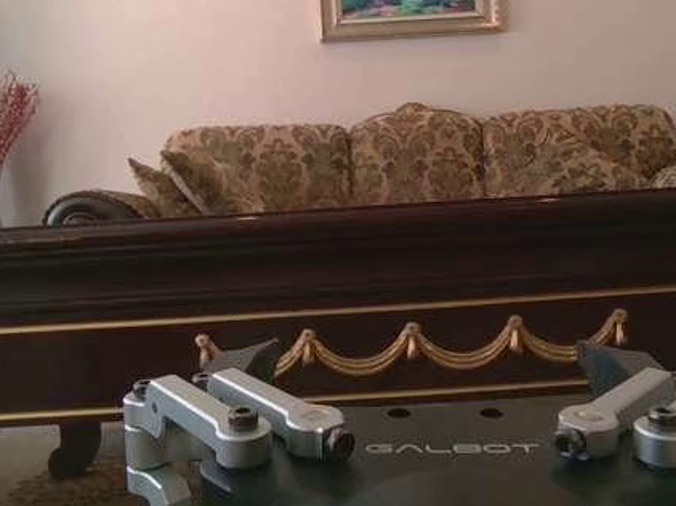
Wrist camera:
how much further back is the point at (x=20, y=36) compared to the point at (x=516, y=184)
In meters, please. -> 0.59 metres
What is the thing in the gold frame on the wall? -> It is a framed picture, only the lower part of which is in view.
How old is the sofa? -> The photo can't show how old the sofa is.
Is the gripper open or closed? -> The gripper is open, with its two fingers apart.
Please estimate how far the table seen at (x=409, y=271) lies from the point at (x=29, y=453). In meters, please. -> 1.27 metres
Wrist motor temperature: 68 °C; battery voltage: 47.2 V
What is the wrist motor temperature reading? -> The wrist motor temperature reading is 68 °C.
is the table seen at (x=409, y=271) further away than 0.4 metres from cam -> Yes
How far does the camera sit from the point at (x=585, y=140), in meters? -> 2.15 metres
